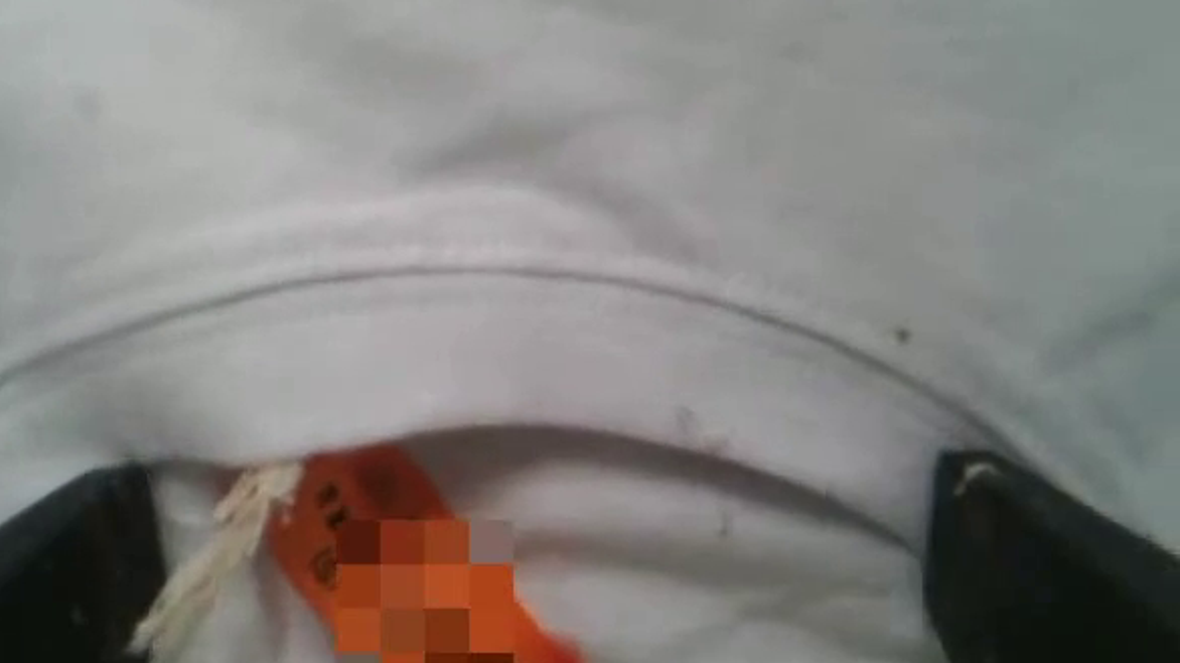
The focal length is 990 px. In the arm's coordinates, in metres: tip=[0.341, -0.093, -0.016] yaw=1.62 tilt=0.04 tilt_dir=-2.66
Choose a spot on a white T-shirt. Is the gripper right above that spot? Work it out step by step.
White T-shirt: at (677, 180)
Going straight down, the gripper lands at: (545, 532)
Error right in the image ≈ 0.014 m
Error up in the image ≈ 0.043 m
Image right, in the arm's axes = (cos(yaw), sin(yaw)) = (cos(1.62), sin(1.62)) = (-0.049, 0.999)
Image up, in the arm's axes = (-sin(yaw), cos(yaw)) = (-0.999, -0.049)
Move = error right * image right + error up * image up = 0.014 * (-0.049, 0.999) + 0.043 * (-0.999, -0.049) = (-0.044, 0.012) m
Goal = tip + move = (0.341, -0.093) + (-0.044, 0.012) = (0.297, -0.081) m
Length of the move = sqrt((-0.044)^2 + 0.012^2) = 0.046 m
Lined up (within 0.02 m)? 0.046 >= 0.02, so no
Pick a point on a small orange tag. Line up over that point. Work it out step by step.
Small orange tag: at (407, 583)
Going straight down, the gripper lands at: (545, 532)
Error right in the image ≈ -0.015 m
Error up in the image ≈ 0.000 m
Image right, in the arm's axes = (cos(yaw), sin(yaw)) = (cos(1.62), sin(1.62)) = (-0.049, 0.999)
Image up, in the arm's axes = (-sin(yaw), cos(yaw)) = (-0.999, -0.049)
Move = error right * image right + error up * image up = -0.015 * (-0.049, 0.999) + 0.000 * (-0.999, -0.049) = (0.001, -0.015) m
Goal = tip + move = (0.341, -0.093) + (0.001, -0.015) = (0.342, -0.108) m
Length of the move = sqrt(0.001^2 + (-0.015)^2) = 0.015 m
Lined up before moving (within 0.02 m)? 0.015 < 0.02, so yes
